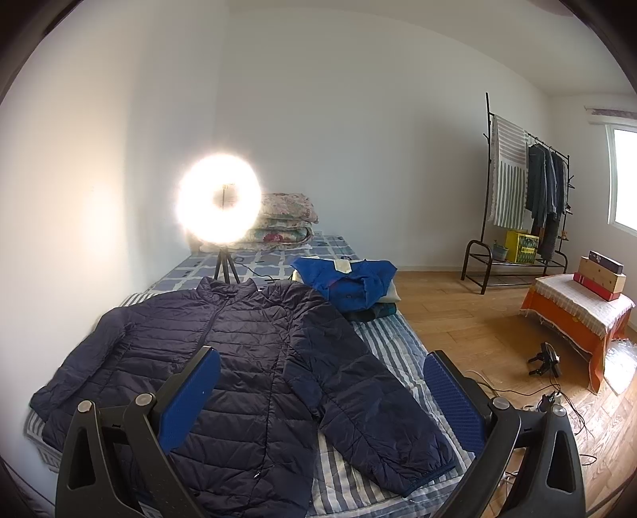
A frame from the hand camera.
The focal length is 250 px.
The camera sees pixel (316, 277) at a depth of 667 millimeters.
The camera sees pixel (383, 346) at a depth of 548 millimeters.
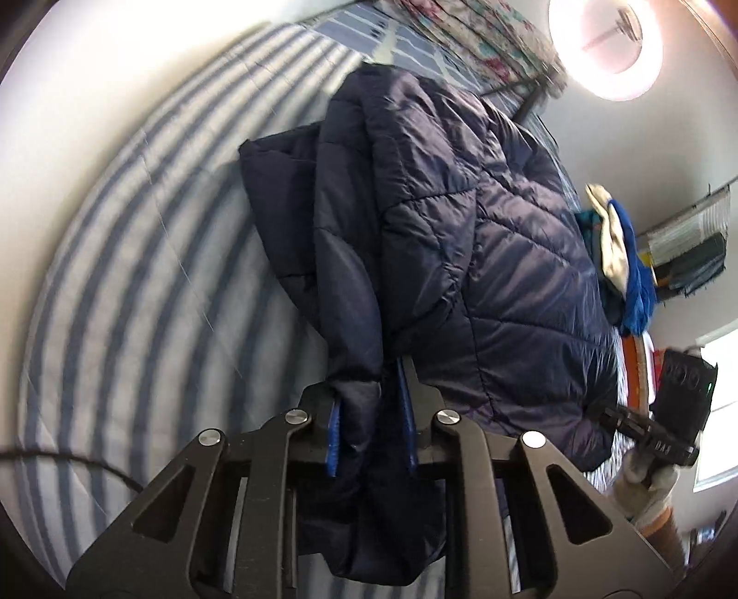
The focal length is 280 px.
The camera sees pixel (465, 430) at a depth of 66 millimeters.
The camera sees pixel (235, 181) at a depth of 151 millimeters.
